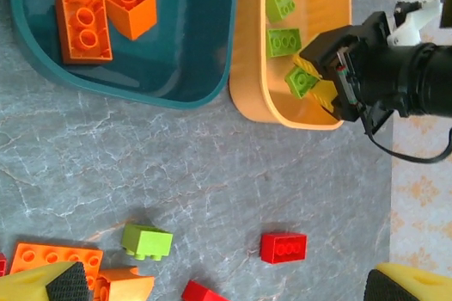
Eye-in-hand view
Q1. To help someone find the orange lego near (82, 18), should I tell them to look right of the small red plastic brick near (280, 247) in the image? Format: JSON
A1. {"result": "no"}

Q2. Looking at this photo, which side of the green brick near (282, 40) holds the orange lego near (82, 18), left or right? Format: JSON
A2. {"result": "left"}

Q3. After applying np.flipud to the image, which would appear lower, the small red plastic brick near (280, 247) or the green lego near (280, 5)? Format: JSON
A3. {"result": "the green lego"}

